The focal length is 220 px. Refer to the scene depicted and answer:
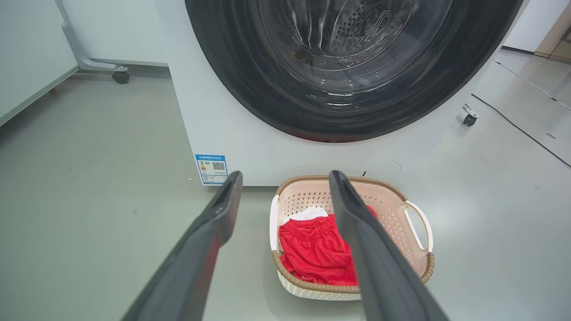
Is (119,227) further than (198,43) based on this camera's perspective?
Yes

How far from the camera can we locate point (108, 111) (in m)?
0.835

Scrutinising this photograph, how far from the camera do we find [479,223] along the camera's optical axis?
2.205 ft

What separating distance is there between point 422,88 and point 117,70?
1.316 m

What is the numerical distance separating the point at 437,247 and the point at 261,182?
0.522 metres

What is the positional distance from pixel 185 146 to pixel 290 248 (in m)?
0.518

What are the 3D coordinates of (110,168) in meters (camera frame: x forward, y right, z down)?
(0.634, -0.533, -0.010)

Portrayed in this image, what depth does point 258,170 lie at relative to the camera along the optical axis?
1.871ft

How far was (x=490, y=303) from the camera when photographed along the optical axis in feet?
1.614

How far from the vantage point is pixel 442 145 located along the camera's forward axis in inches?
38.32

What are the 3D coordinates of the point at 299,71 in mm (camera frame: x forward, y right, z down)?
(394, 25, -185)

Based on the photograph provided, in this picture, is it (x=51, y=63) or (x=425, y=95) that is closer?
(x=425, y=95)

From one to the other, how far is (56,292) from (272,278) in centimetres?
42.8

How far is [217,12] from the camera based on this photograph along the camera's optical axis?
306mm

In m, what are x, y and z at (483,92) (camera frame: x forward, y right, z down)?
(1.518, 1.447, -0.579)

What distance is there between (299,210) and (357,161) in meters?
0.196

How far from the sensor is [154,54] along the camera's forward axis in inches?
40.29

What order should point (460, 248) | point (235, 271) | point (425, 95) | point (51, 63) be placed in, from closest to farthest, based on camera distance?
point (425, 95)
point (235, 271)
point (460, 248)
point (51, 63)

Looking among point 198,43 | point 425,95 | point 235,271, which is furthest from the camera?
point 235,271

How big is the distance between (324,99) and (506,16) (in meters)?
0.311

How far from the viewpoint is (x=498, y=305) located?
49.2 cm

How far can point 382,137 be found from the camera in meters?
0.505

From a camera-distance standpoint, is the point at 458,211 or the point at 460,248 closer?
the point at 460,248
